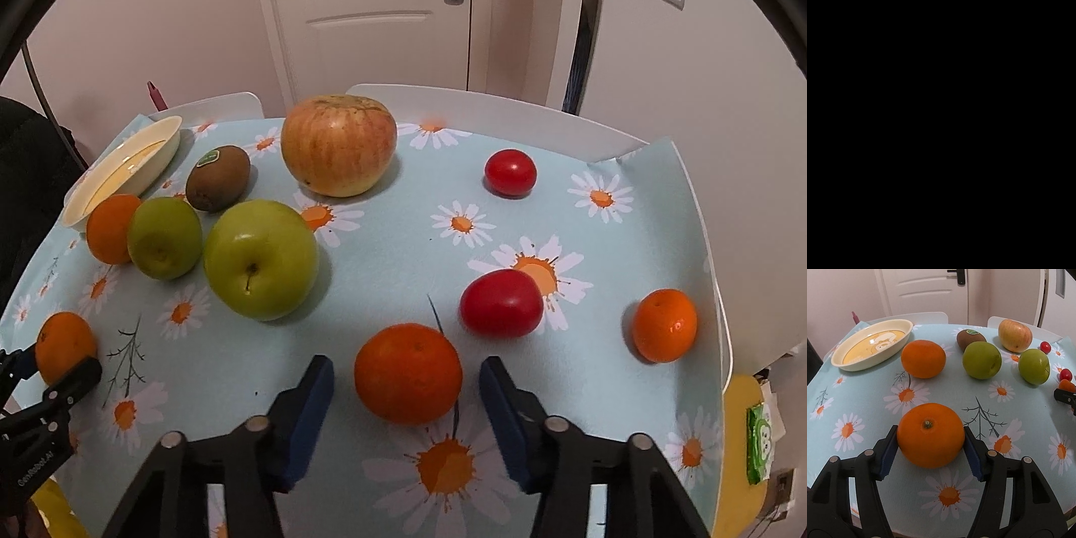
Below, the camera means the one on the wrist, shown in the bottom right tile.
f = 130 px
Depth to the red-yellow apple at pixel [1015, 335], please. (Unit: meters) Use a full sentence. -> In camera coordinates, the red-yellow apple at pixel [1015, 335] has a depth of 0.174 m.
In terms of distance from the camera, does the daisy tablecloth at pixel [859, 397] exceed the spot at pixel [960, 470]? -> yes
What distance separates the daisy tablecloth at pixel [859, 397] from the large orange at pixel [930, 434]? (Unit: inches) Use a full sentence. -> A straight line from the daisy tablecloth at pixel [859, 397] to the large orange at pixel [930, 434] would be 5.7 in long.
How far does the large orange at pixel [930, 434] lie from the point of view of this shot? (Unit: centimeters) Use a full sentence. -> Seen from the camera, the large orange at pixel [930, 434] lies at a depth of 8.3 cm.
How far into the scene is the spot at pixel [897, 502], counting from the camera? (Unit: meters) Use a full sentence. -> The spot at pixel [897, 502] lies at roughly 0.091 m from the camera.
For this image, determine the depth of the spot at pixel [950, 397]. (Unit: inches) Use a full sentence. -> Seen from the camera, the spot at pixel [950, 397] lies at a depth of 6.2 in.
